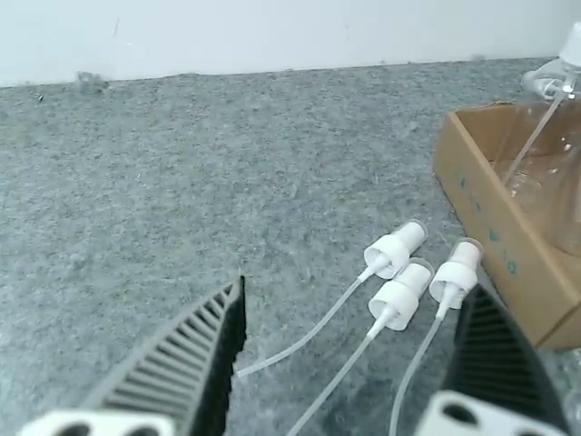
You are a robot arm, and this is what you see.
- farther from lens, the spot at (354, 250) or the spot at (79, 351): The spot at (354, 250)
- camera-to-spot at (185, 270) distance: 10.7 in
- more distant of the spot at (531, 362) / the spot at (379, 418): The spot at (379, 418)
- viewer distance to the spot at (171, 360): 3.6 in
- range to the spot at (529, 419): 2.9 in
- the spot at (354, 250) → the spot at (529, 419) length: 8.0 in
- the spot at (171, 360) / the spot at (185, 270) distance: 7.3 in
